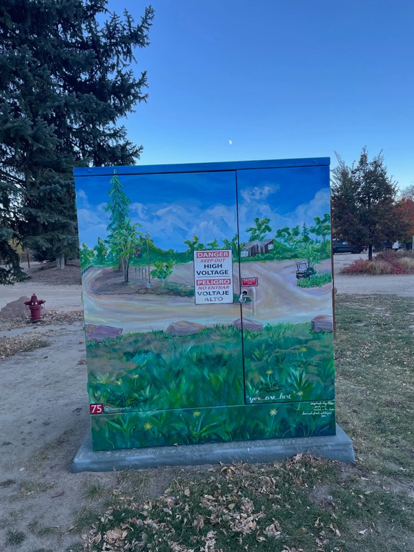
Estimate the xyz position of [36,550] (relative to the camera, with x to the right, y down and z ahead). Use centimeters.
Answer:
(-104, 168, 236)

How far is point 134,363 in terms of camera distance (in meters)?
3.09

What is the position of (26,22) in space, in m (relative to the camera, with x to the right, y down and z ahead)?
(-3.64, -5.11, 7.77)

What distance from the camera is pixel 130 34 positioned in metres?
9.05

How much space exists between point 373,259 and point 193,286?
2311 cm

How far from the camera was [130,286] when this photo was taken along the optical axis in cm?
308

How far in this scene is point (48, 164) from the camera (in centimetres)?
808

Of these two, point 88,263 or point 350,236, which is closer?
point 88,263

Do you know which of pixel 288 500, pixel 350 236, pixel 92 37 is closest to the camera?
pixel 288 500

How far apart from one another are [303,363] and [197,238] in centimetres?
134

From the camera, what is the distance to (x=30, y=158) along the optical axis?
7.86m

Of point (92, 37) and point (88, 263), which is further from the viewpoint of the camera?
point (92, 37)

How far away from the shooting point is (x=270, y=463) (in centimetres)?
311

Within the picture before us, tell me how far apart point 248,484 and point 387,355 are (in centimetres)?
424

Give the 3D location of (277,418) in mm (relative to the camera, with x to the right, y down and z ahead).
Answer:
(590, 1189, 3215)

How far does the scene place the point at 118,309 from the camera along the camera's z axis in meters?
3.08

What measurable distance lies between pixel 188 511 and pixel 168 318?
53.3 inches

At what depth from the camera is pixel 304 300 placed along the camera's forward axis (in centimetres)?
313

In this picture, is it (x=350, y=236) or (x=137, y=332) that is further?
(x=350, y=236)

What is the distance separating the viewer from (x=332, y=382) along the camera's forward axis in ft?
10.4

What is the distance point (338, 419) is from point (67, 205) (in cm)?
683

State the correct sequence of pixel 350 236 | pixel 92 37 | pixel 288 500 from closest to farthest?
pixel 288 500 < pixel 92 37 < pixel 350 236

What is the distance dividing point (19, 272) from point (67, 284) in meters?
15.5
